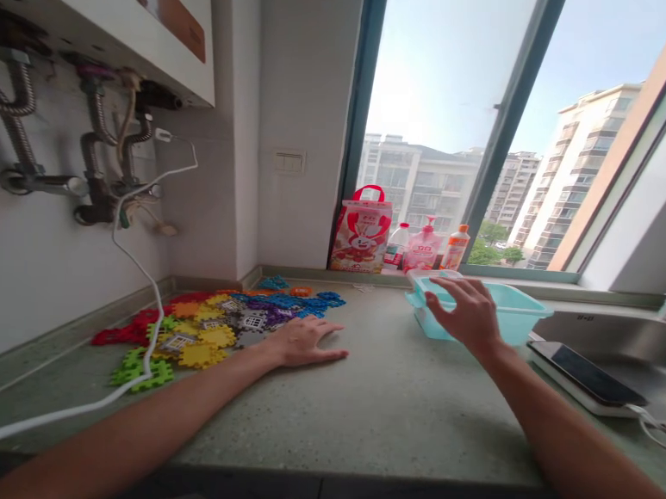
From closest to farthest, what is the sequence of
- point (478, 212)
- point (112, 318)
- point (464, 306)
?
point (464, 306) < point (112, 318) < point (478, 212)

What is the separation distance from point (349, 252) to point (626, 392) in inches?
25.13

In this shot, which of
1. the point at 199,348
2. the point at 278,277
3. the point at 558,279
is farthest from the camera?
the point at 558,279

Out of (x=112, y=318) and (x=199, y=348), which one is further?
(x=112, y=318)

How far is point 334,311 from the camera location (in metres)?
0.621

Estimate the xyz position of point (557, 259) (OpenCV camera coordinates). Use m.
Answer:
(0.921, 0.058, 1.076)

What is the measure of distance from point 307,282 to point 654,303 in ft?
3.756

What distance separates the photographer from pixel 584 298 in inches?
35.57

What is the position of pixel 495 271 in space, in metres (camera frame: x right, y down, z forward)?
(0.644, 0.117, 1.043)

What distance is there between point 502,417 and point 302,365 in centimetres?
29.6

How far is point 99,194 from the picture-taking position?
0.427m

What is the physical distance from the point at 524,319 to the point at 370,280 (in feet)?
1.332

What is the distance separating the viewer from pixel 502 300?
608mm

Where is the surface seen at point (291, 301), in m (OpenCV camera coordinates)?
(-0.103, 0.171, 0.652)

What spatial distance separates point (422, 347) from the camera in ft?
1.656

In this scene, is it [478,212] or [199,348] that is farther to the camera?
[478,212]

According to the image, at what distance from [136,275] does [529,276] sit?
4.241 ft

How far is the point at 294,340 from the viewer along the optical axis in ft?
1.379

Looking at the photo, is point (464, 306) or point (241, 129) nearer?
point (464, 306)

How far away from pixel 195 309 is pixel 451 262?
762 millimetres

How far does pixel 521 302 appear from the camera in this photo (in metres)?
0.562

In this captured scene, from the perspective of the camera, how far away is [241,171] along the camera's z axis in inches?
24.30

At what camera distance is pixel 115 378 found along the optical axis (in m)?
0.362
